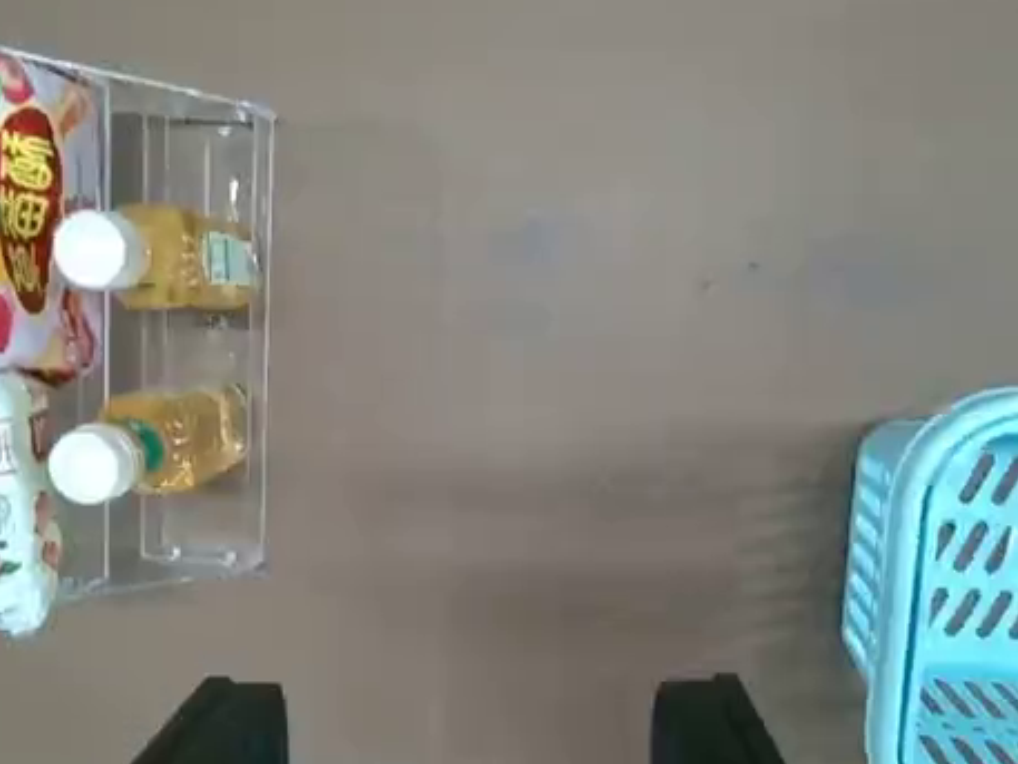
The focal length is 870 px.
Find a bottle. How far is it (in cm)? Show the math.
Position in the image: (163, 257)
Opposite edges: (154, 309), (157, 206)
Span in pixels = √((157 − 154)² + (309 − 206)²) = 103 px
Physical span ≈ 5.8 cm
Distance = focal length × physical span ÷ span in pixels = 870 × 5.8 ÷ 103 = 49.0 cm
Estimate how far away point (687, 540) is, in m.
0.597
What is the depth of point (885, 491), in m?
0.474
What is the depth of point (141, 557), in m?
0.610
